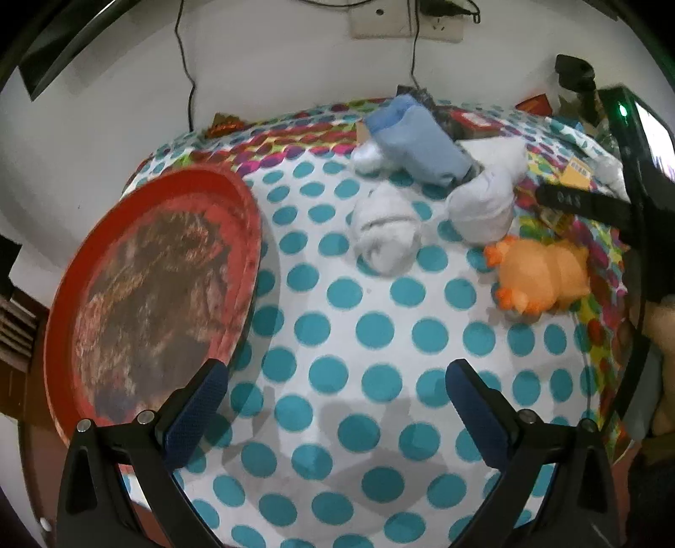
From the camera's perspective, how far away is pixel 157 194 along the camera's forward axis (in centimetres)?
26.5

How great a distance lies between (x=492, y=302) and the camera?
16.0 centimetres

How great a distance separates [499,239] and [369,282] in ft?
0.347

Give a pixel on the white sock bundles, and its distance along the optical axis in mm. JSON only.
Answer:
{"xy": [386, 229], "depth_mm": 165}

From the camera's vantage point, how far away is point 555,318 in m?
0.144

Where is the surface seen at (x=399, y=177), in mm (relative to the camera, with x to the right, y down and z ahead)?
(61, -105, 234)

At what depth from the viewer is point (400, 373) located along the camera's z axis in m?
0.148

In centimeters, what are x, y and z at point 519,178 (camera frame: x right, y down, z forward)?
(17.0, -9.9, 18.4)

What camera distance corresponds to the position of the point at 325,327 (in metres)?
0.169

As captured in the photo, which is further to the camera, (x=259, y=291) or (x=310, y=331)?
(x=259, y=291)

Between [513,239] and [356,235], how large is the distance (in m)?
0.111

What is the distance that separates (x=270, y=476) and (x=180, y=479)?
0.075 metres

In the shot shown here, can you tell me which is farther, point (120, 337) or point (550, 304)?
point (120, 337)

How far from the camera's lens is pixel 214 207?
0.820 ft

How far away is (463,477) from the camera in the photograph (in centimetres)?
10.8

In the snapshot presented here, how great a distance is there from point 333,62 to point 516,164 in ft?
0.985

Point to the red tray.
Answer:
[236,202]

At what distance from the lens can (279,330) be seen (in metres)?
0.173

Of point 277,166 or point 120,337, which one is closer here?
point 120,337
